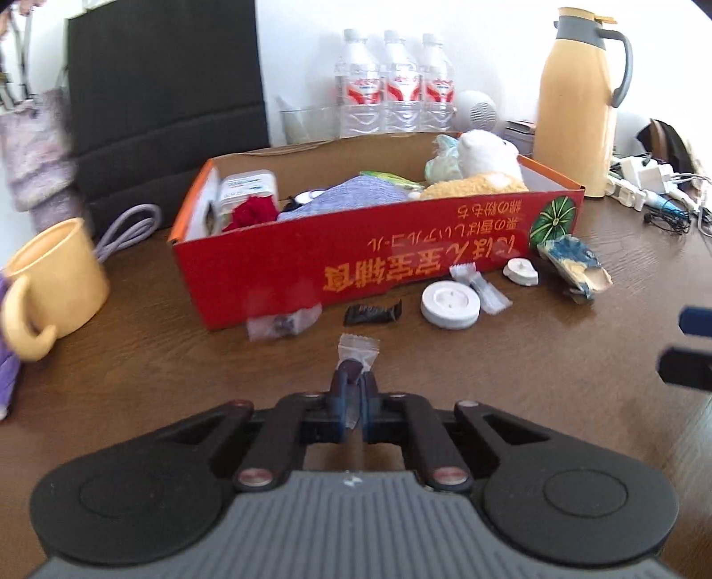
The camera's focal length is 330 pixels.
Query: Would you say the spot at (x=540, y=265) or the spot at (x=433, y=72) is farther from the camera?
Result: the spot at (x=433, y=72)
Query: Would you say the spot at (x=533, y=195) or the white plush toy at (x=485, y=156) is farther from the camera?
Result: the white plush toy at (x=485, y=156)
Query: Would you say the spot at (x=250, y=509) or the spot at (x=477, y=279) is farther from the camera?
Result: the spot at (x=477, y=279)
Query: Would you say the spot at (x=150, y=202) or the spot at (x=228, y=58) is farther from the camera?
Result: the spot at (x=150, y=202)
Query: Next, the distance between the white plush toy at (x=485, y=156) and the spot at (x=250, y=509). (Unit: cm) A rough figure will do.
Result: 30 cm
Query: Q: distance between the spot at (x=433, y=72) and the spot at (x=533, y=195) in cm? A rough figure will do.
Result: 33 cm
